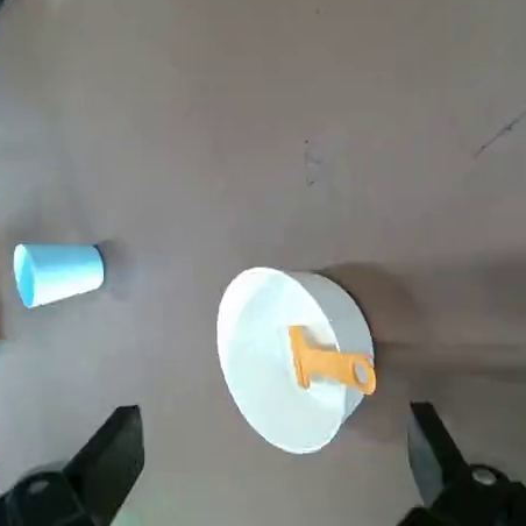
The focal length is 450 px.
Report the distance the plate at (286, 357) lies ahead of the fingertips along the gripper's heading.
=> ~17.5cm
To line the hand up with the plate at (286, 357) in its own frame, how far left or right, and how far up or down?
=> left: 0.5cm and down: 4.7cm
